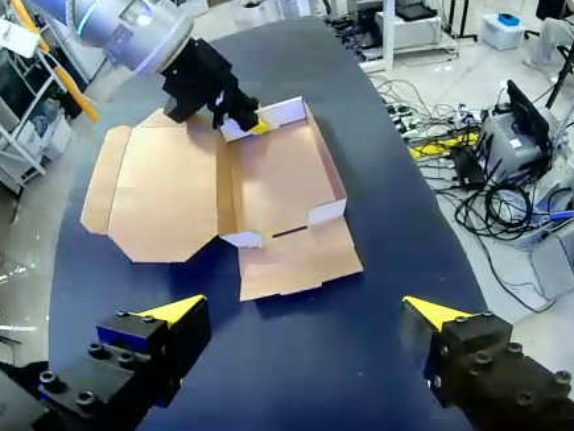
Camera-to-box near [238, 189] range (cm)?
38.5 cm.
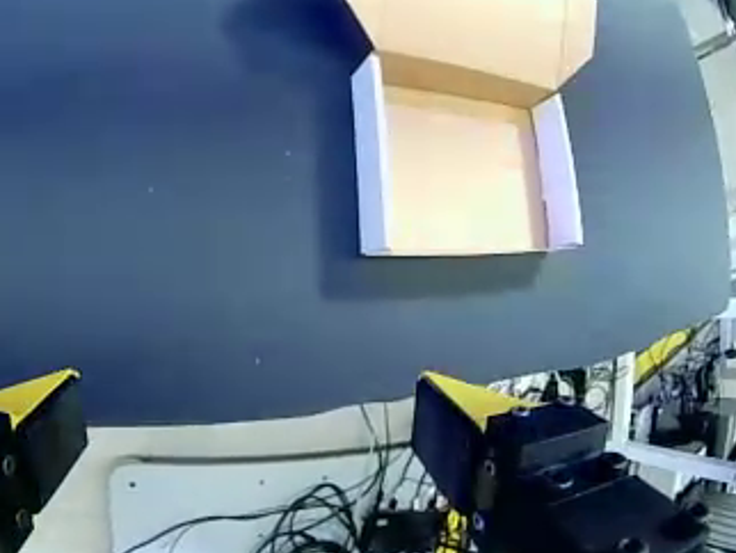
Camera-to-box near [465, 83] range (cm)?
37.5 cm.
